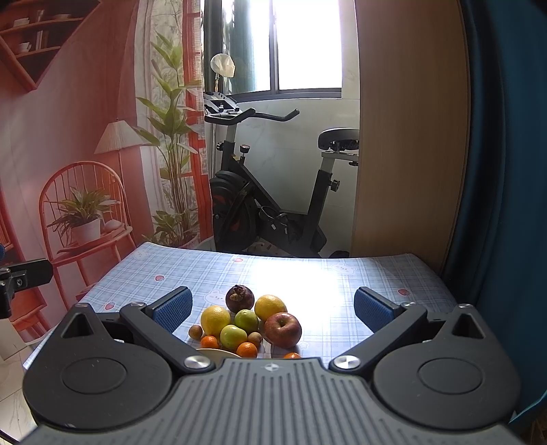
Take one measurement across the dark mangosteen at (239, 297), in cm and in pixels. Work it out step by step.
Actual size ~ 5.8 cm
Edge pixels: (225, 302), (253, 294)
Apparent size = sqrt((253 - 225)**2 + (302 - 294)**2) = 29 px
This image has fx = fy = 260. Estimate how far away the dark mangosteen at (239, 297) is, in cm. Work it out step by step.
Distance = focal length * actual size / apparent size = 260 * 5.8 / 29 = 52.0 cm
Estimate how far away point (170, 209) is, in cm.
121.8
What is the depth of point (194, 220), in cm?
135.1
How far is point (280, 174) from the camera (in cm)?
159.6
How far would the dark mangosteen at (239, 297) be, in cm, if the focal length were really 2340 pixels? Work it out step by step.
Distance = focal length * actual size / apparent size = 2340 * 5.8 / 29 = 468.0 cm
